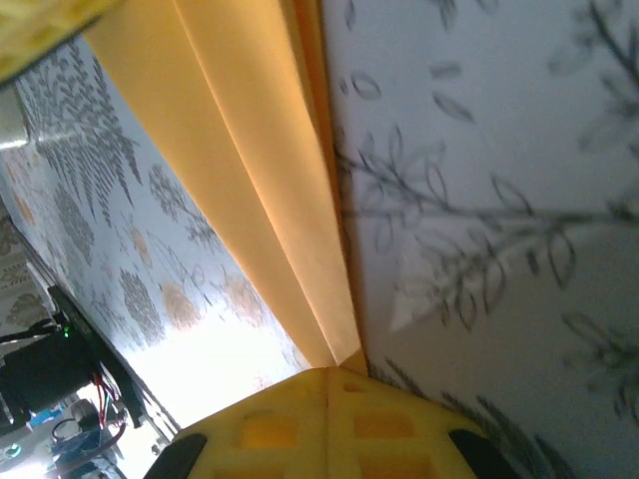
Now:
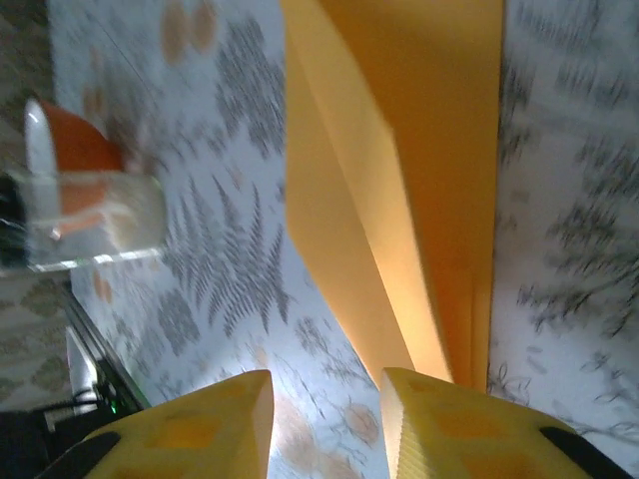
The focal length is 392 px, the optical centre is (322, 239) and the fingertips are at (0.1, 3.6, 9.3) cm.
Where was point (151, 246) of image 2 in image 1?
[23, 135]
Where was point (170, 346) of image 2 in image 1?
[82, 257]
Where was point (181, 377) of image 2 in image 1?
[101, 289]
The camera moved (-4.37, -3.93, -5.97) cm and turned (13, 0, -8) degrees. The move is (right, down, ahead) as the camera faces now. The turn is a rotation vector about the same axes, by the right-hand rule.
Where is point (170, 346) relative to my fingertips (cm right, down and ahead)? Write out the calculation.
Same point in image 1: (82, 257)
Lens distortion: small
With the camera's turn undone = (82, 257) rotated by (-13, 0, 8) degrees = (69, 313)
Shift in x = 69 - 170 = -101 px
Pixels from centre = 69 - 322 = -253 px
Depth = (focal length · move right - pixels from centre · move ahead) / shift = (392 · (-4.37) - (-253) · (-5.97)) / (-101) = (-1713.04 - 1510.41) / (-101) = -3223.45 / (-101) = 31.9 cm
Right of the camera ≈ -12.5 cm
Down from the camera ≈ 8.8 cm
From the fingertips = (right, down, depth) - fingertips = (-12.5, 8.8, 31.9) - (0.1, 3.6, 9.3) = (-12.6, 5.2, 22.6) cm
If I closed now, would that point be between the fingertips? no
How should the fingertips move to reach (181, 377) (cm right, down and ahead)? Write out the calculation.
Same point in image 1: (101, 289)
Lens distortion: small
With the camera's turn undone = (101, 289) rotated by (-13, 0, 8) degrees = (79, 350)
Shift in x = 79 - 181 = -102 px
Pixels from centre = 79 - 322 = -243 px
Depth = (focal length · move right - pixels from centre · move ahead) / shift = (392 · (-4.37) - (-243) · (-5.97)) / (-102) = (-1713.04 - 1450.71) / (-102) = -3163.75 / (-102) = 31.0 cm
Right of the camera ≈ -11.3 cm
Down from the camera ≈ 11.1 cm
From the fingertips = (right, down, depth) - fingertips = (-11.3, 11.1, 31.0) - (0.1, 3.6, 9.3) = (-11.4, 7.5, 21.7) cm
If I closed now, would that point be between the fingertips? no
